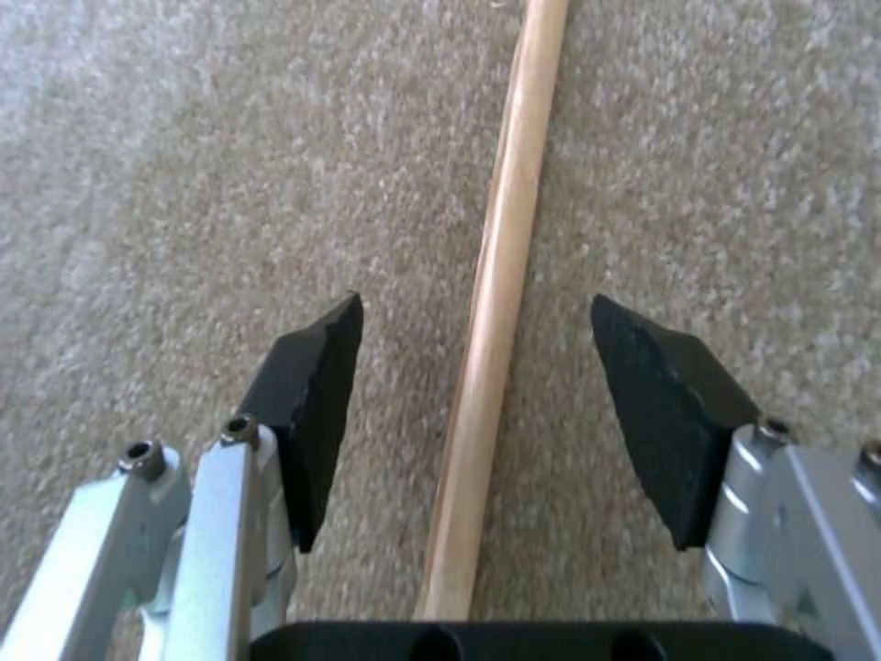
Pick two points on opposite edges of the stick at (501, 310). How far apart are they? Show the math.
Real size ≈ 1.4 cm
Edges: (471, 305), (519, 314)
Apparent size = √((519 − 471)² + (314 − 305)²) = 49 px
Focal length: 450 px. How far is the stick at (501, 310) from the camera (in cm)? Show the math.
Distance = focal length × real size / apparent size = 450 × 1.4 / 49 = 12.9 cm
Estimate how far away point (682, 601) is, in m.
0.110
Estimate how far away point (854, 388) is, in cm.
11.2
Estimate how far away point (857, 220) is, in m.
0.120
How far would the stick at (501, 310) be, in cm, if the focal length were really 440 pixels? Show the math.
Distance = focal length × real size / apparent size = 440 × 1.4 / 49 = 12.6 cm
